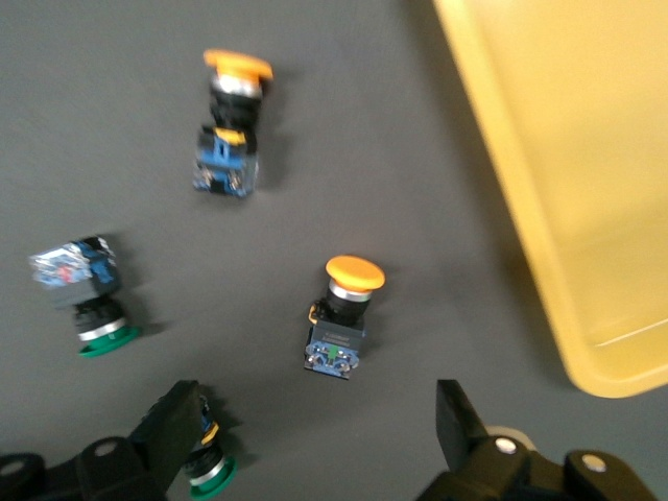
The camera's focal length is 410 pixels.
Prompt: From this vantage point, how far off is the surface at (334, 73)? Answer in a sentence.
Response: The z-distance from the camera to the surface at (334, 73) is 251 mm.

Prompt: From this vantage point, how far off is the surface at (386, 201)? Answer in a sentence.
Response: The z-distance from the camera to the surface at (386, 201) is 272 mm.

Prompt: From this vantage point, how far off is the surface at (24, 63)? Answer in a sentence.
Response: The z-distance from the camera to the surface at (24, 63) is 252 mm.

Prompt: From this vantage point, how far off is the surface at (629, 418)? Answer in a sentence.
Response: The z-distance from the camera to the surface at (629, 418) is 316 mm.

